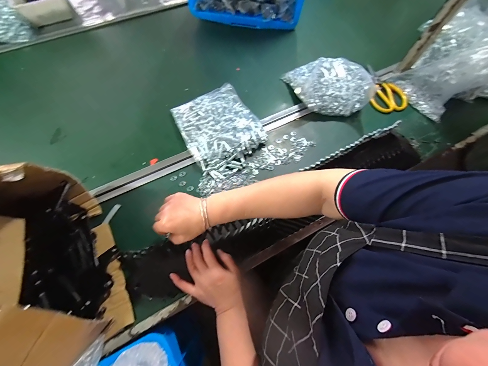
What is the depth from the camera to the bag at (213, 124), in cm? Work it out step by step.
Edge pixels: (201, 95), (241, 169)
Physical size across the view ~ 21.9 cm
Size in the image = sqrt((241 - 201)**2 + (169 - 95)**2) = 84 px
Focal length ~ 220 px
Depth = focal length * physical size / size in the image = 220 * 21.9 / 84 = 57.4 cm
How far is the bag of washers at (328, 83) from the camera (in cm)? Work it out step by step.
Edge pixels: (281, 79), (374, 79)
Physical size across the view ~ 26.3 cm
Size in the image = 374 - 281 = 93 px
Depth = focal length * physical size / size in the image = 220 * 26.3 / 93 = 62.2 cm
